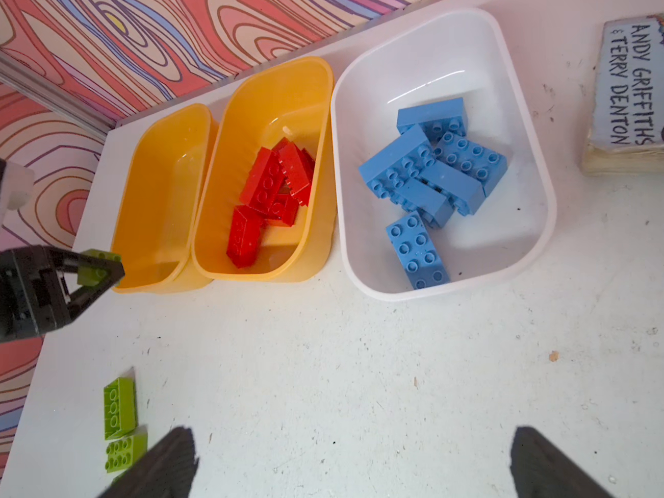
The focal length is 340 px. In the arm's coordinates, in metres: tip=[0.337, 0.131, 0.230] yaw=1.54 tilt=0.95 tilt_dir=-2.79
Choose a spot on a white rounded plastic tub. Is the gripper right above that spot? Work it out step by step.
White rounded plastic tub: at (447, 59)
Spot straight below the gripper: (469, 414)
Error right in the picture: about 0.027 m (measured parallel to the ground, though from here the point appears left of the landing spot)
Error up in the picture: about 0.316 m
Picture right, in the arm's axes = (cos(yaw), sin(yaw)) = (cos(1.54), sin(1.54)) = (0.031, 1.000)
Picture up, in the arm's axes = (-sin(yaw), cos(yaw)) = (-1.000, 0.031)
Move = error right * picture right + error up * picture up = 0.027 * (0.031, 1.000) + 0.316 * (-1.000, 0.031) = (-0.315, 0.037) m
New position = tip + move = (0.337, 0.131) + (-0.315, 0.037) = (0.022, 0.168) m
Length of the move = sqrt((-0.315)^2 + 0.037^2) = 0.317 m
Lined up (within 0.02 m)? 0.317 >= 0.02, so no
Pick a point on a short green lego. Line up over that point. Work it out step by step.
Short green lego: at (90, 276)
Spot straight below the gripper: (469, 414)
Error right in the picture: about -0.321 m
Error up in the picture: about 0.120 m
Picture right, in the arm's axes = (cos(yaw), sin(yaw)) = (cos(1.54), sin(1.54)) = (0.031, 1.000)
Picture up, in the arm's axes = (-sin(yaw), cos(yaw)) = (-1.000, 0.031)
Move = error right * picture right + error up * picture up = -0.321 * (0.031, 1.000) + 0.120 * (-1.000, 0.031) = (-0.130, -0.317) m
New position = tip + move = (0.337, 0.131) + (-0.130, -0.317) = (0.207, -0.186) m
Length of the move = sqrt((-0.130)^2 + (-0.317)^2) = 0.343 m
Lined up before the move (within 0.02 m)? 0.343 >= 0.02, so no
